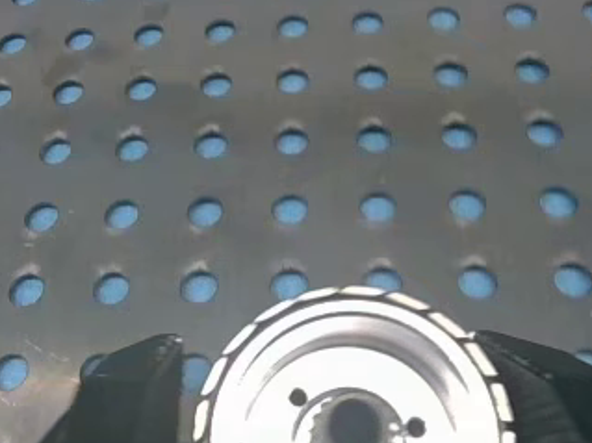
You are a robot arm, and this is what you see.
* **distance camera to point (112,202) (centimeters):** 14.8
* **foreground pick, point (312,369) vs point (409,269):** point (312,369)
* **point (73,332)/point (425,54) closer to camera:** point (73,332)
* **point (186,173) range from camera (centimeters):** 15.2
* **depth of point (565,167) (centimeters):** 14.9
